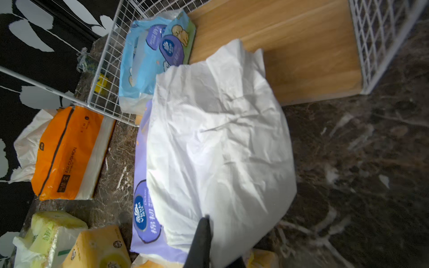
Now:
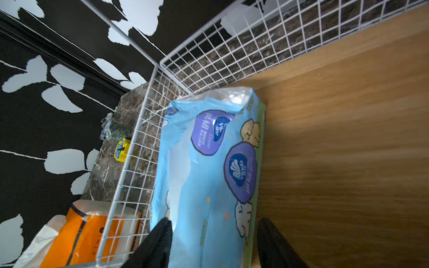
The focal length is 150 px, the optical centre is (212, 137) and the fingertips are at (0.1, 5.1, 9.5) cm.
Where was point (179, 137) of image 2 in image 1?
[138, 38]
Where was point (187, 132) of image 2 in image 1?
[144, 36]
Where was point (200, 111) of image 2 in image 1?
[152, 24]
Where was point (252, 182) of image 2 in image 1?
[179, 61]
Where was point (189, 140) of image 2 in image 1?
[144, 40]
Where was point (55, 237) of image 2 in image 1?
[51, 119]
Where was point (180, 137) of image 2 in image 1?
[139, 38]
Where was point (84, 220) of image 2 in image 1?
[73, 108]
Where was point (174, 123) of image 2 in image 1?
[136, 32]
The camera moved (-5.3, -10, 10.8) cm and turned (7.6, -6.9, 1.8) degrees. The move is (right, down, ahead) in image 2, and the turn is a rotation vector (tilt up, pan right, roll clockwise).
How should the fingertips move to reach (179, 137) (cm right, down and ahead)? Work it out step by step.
In image 1: (138, 38)
Lens distortion: small, but non-square pixels can throw off triangulation
Estimated depth ≈ 14.0 cm
Right of the camera = (x − centre x) × depth / focal length = (179 − 212) × 14.0 / 150 = -3.1 cm
Down from the camera = (y − centre y) × depth / focal length = (137 − 137) × 14.0 / 150 = 0.0 cm
From the fingertips = (right, down, depth) − fingertips = (-3.1, 0.0, 14.0) − (0.1, 5.1, 9.5) = (-3.2, -5.1, 4.5) cm
Between the fingers? no
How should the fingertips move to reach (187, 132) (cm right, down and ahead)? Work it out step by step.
In image 1: (144, 36)
Lens distortion: small, but non-square pixels can throw off triangulation
Estimated depth ≈ 13.9 cm
Right of the camera = (x − centre x) × depth / focal length = (187 − 212) × 13.9 / 150 = -2.3 cm
Down from the camera = (y − centre y) × depth / focal length = (132 − 137) × 13.9 / 150 = -0.5 cm
From the fingertips = (right, down, depth) − fingertips = (-2.3, -0.5, 13.9) − (0.1, 5.1, 9.5) = (-2.4, -5.6, 4.4) cm
Between the fingers? no
